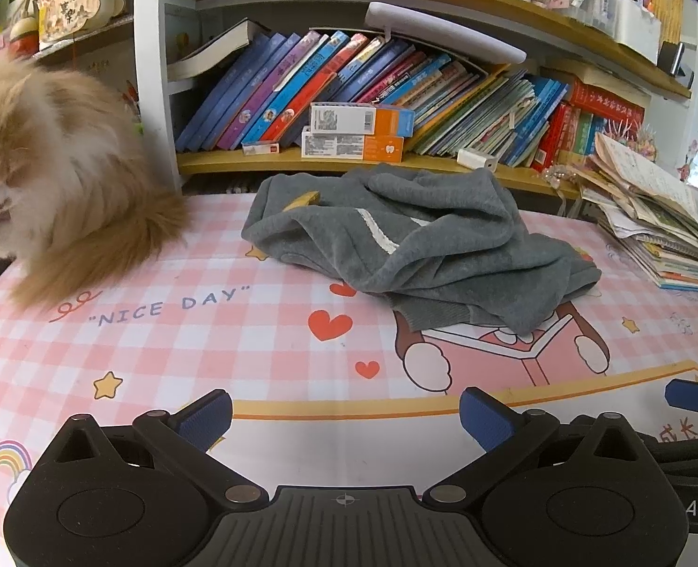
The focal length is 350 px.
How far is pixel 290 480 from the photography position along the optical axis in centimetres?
16.9

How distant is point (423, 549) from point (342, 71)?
558 mm

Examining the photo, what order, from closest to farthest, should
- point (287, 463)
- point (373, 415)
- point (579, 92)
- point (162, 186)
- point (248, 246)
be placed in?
point (287, 463) < point (373, 415) < point (248, 246) < point (162, 186) < point (579, 92)

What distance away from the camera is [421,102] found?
49.0 centimetres

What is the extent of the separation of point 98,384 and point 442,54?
1.918 ft

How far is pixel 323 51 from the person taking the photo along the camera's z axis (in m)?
0.440

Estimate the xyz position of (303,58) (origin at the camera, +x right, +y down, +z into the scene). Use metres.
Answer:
(-0.066, -0.338, 0.442)

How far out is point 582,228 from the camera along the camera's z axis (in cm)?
47.9

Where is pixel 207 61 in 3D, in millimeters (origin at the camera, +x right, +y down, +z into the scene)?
(-198, -318, 394)

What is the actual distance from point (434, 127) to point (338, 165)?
0.583ft

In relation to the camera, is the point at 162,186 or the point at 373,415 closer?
the point at 373,415

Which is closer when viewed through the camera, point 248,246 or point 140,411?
point 140,411

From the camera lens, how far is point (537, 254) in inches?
10.60

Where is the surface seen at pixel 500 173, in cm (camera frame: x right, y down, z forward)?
(24.8, -18.5, 51.9)

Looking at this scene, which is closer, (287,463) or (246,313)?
(287,463)

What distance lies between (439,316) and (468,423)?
15.0 centimetres

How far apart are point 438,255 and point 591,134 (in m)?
0.623

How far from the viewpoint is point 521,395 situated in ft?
0.726

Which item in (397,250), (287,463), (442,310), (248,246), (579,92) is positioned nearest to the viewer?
(287,463)

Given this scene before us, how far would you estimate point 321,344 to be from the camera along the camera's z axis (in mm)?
253

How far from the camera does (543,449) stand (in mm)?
73

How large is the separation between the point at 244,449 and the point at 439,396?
0.425 ft

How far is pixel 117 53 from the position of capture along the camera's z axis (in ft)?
1.649
